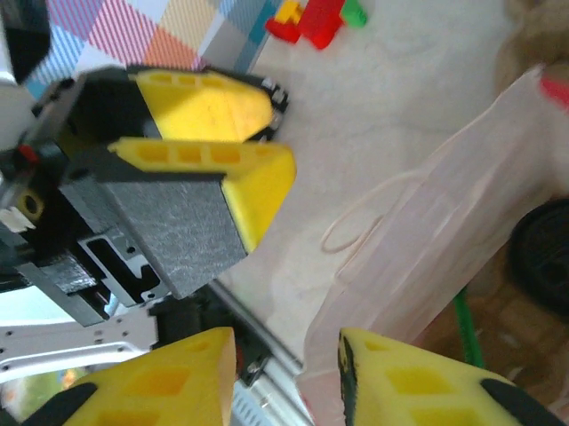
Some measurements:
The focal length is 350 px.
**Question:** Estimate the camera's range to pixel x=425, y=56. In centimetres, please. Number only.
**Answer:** 46.9

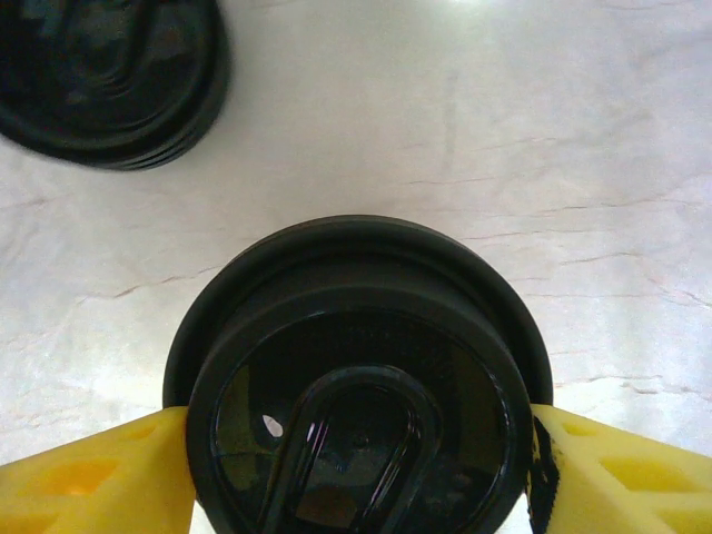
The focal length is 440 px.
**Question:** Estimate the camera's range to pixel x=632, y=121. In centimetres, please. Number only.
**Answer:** 19.9

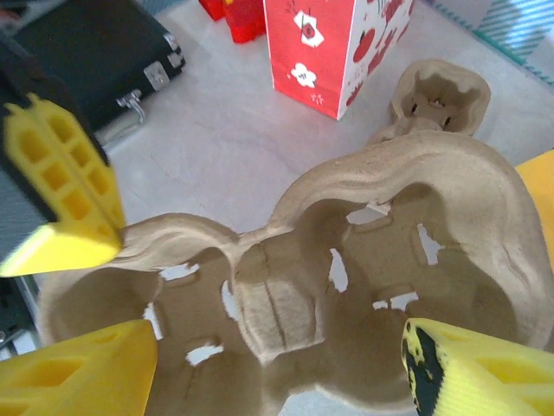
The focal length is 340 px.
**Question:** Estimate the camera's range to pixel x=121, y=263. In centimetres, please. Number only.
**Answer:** 14.8

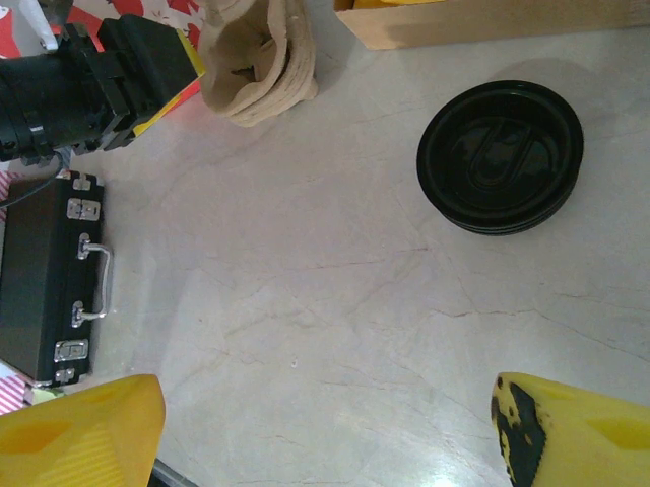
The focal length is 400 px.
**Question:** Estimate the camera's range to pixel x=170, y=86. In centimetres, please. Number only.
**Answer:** 26.6

